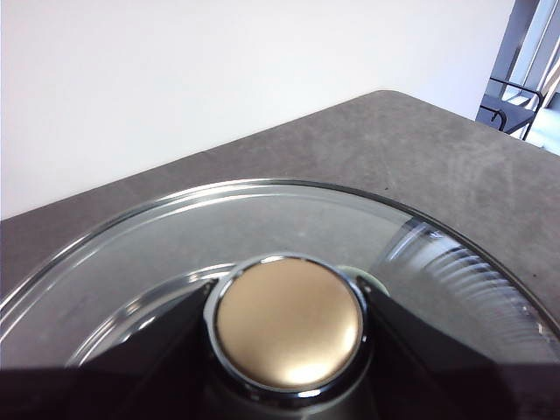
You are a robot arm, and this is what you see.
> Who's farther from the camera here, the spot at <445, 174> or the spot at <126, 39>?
The spot at <445, 174>
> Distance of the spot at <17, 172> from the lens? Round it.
0.56 m
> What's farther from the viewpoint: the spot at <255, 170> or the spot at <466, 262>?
The spot at <255, 170>
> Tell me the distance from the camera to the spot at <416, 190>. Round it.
0.67 m
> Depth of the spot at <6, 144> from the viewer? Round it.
0.53 m
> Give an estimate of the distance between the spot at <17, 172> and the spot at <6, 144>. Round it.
0.04 m
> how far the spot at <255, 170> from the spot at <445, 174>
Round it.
0.34 m
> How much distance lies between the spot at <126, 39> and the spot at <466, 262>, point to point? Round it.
0.56 m
